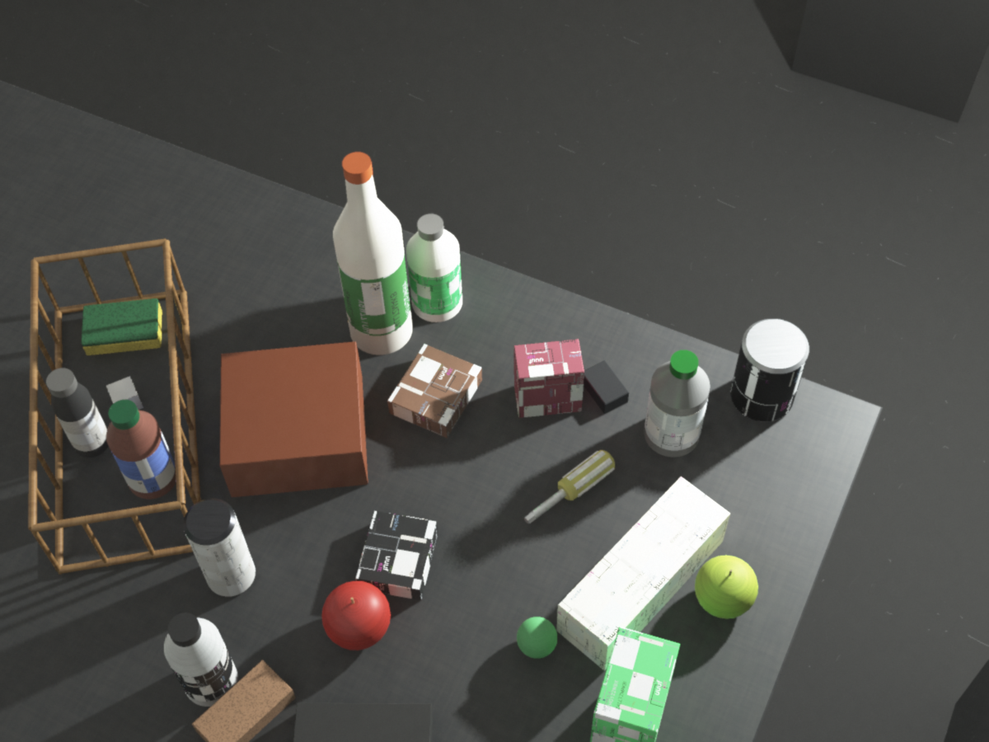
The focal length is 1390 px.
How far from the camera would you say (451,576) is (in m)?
1.511

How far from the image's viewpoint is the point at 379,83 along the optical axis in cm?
289.4

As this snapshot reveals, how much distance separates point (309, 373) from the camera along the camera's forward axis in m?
1.571

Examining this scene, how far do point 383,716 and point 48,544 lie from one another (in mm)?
438

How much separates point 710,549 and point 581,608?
178mm

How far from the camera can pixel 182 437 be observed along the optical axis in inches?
59.95

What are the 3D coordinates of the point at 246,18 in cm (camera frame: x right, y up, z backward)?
(-53.7, 76.4, -300.9)

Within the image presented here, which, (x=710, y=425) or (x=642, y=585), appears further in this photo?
(x=710, y=425)

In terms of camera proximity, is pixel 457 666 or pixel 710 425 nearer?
pixel 457 666

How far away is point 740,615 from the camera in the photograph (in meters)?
1.457

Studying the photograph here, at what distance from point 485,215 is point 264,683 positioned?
1.433 m

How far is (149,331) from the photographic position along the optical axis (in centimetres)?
166.6

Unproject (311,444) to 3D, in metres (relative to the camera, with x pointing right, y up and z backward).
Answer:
(-0.200, -0.081, -1.519)

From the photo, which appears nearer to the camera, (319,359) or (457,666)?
(457,666)

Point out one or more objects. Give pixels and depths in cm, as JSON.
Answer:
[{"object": "box", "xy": [634, 688], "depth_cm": 127.6}, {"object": "sponge", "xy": [121, 326], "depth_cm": 167.1}]

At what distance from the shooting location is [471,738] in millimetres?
1412

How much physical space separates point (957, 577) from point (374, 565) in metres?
1.178

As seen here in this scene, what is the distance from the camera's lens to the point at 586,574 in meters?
1.510
